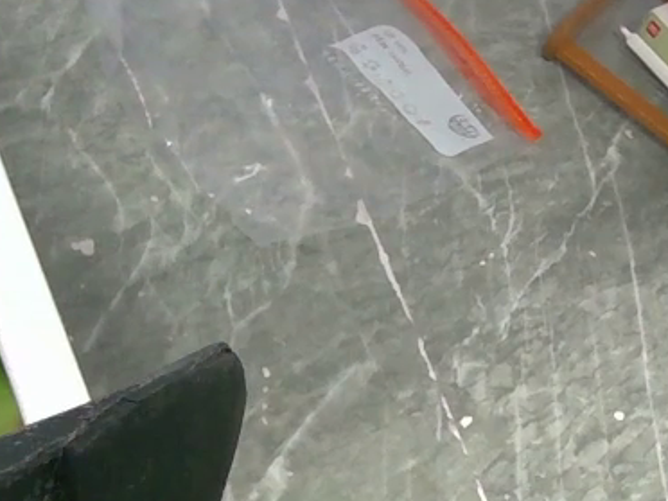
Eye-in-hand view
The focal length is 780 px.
Q: Please compute the straight-line distance between the bag at [412, 94] and the point at [162, 415].
A: 53.6cm
Q: Please compute the straight-line distance between the point at [167, 178] and the point at [140, 482].
A: 45.2cm
Q: Please compute the straight-line distance between the point at [643, 492] and the point at [175, 248].
A: 34.5cm
